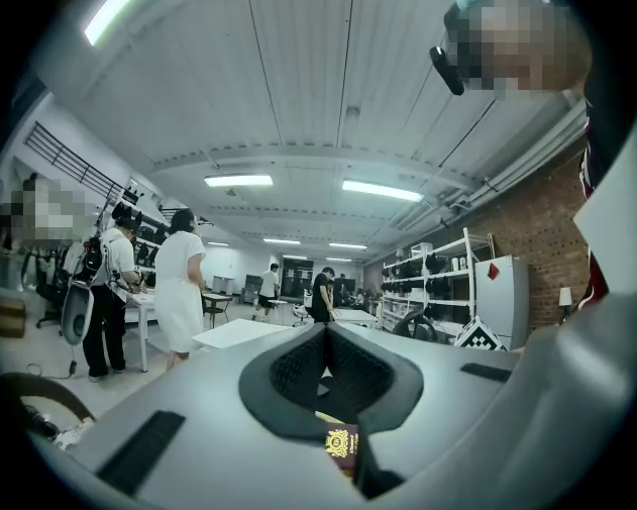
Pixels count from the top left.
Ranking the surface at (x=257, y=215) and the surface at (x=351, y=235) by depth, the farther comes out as the surface at (x=351, y=235).
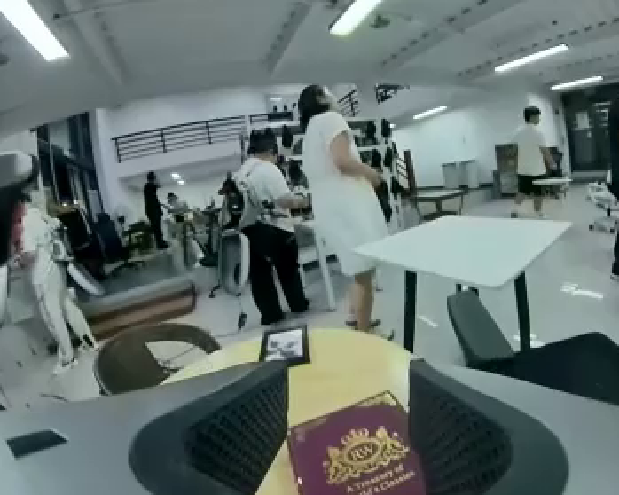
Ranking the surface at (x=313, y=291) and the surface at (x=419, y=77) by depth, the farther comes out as the surface at (x=419, y=77).
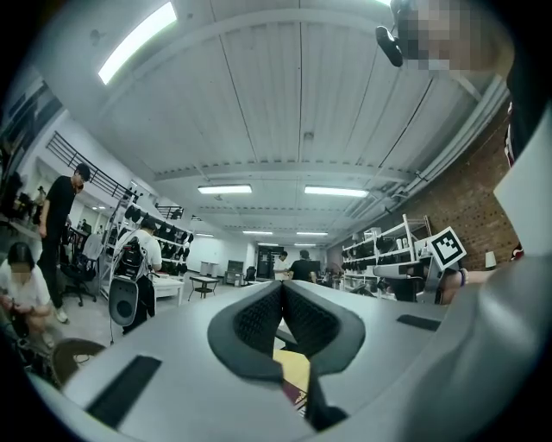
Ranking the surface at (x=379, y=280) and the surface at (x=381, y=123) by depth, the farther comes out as the surface at (x=379, y=280).
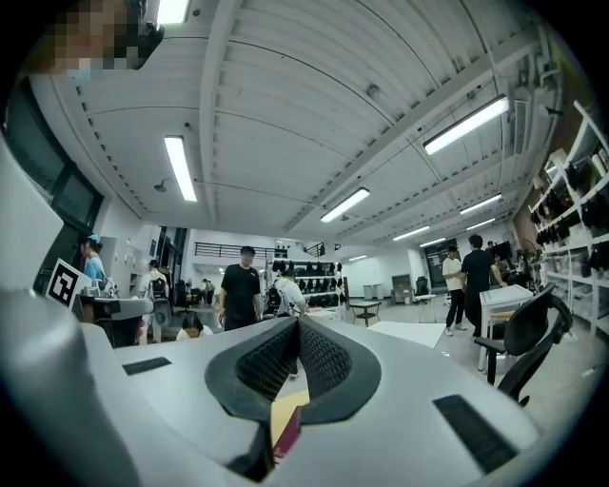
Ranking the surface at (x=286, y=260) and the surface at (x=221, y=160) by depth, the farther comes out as the surface at (x=286, y=260).
